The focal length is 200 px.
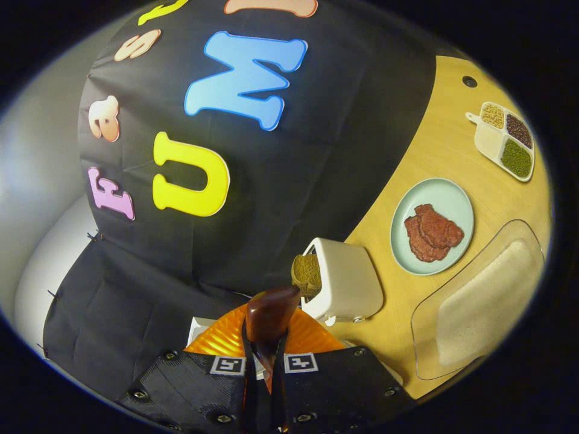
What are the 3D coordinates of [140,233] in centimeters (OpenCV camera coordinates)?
(-66.3, 8.2, 67.4)

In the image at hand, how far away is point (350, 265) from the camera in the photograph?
41.5 cm

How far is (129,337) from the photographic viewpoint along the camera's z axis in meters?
0.644

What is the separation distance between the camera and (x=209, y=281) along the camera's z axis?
2.646 feet

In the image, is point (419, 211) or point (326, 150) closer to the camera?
point (419, 211)

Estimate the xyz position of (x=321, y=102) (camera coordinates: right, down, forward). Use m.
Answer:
(0.094, -0.333, 0.411)

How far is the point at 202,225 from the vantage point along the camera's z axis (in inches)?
25.98

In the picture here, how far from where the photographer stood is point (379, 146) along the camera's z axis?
47.3cm

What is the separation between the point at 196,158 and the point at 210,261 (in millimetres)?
490

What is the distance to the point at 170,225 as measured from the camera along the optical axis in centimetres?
66.2

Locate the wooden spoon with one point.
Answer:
(269, 316)

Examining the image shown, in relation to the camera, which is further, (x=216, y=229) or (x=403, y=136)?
(x=216, y=229)

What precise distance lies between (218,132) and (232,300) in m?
0.790

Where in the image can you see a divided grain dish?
(505, 141)

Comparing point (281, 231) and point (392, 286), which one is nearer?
point (392, 286)

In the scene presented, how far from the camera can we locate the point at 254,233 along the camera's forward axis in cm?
67.6

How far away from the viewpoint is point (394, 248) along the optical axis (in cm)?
37.6

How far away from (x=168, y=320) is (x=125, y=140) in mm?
976

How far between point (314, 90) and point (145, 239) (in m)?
0.914
